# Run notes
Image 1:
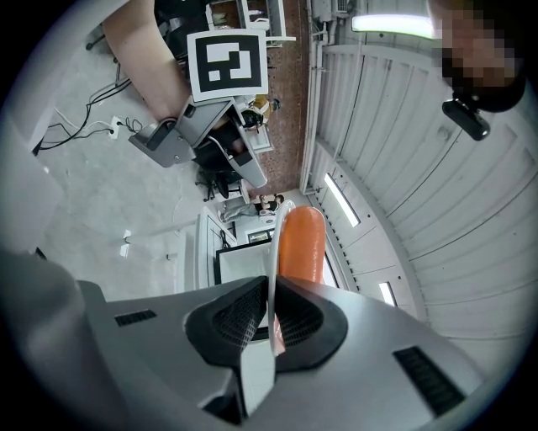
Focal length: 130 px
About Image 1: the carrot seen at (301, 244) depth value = 0.4 feet
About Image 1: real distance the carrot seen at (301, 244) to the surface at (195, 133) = 0.5 feet
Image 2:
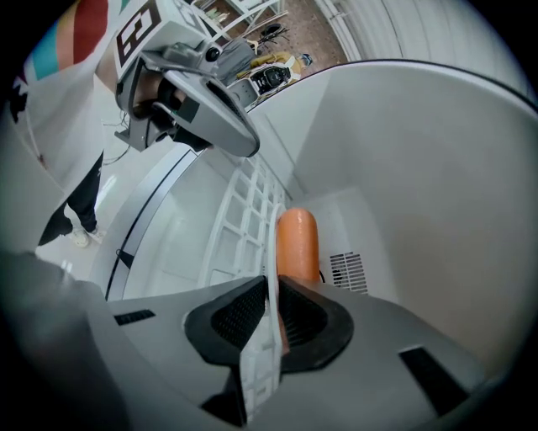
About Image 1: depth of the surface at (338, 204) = 9.6 feet
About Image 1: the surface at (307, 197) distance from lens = 14.2 feet
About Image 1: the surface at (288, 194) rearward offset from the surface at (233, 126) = 14.3 feet
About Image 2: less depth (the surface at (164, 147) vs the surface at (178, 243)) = The surface at (178, 243)
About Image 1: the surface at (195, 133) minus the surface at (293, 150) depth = -10.0 feet
